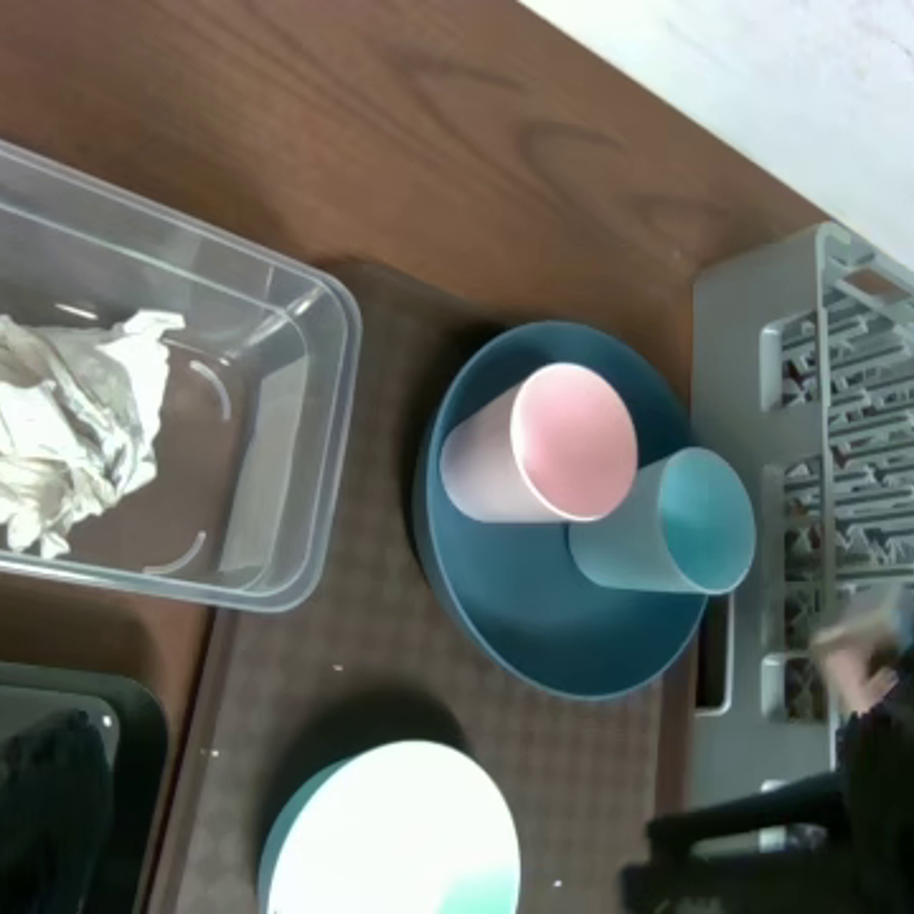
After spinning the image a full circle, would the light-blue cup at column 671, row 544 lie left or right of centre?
Right.
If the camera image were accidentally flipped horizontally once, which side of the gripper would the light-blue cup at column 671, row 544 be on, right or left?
Left.
